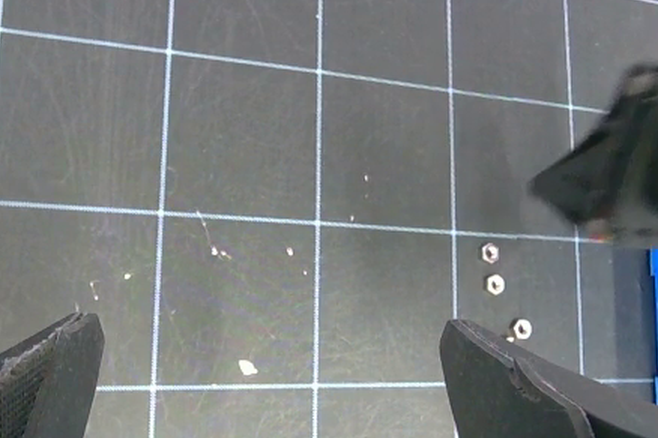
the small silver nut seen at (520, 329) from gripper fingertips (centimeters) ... 33.5
